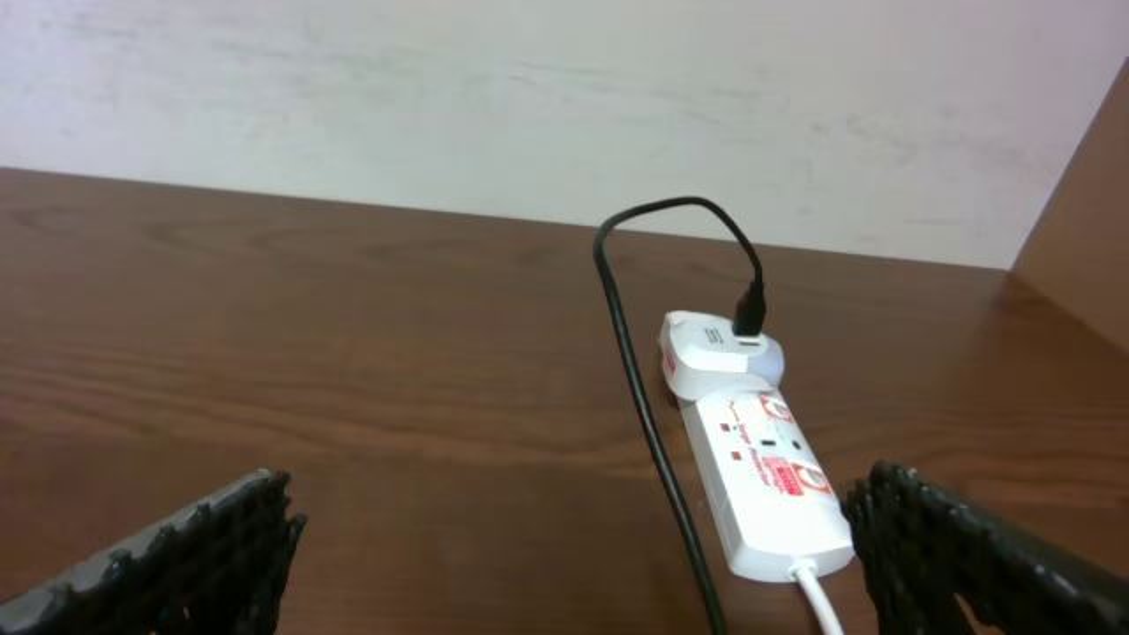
I'm curious how wide the white adapter @ (773,503) is. In centimetres, please. Return JSON.
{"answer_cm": 6.0}
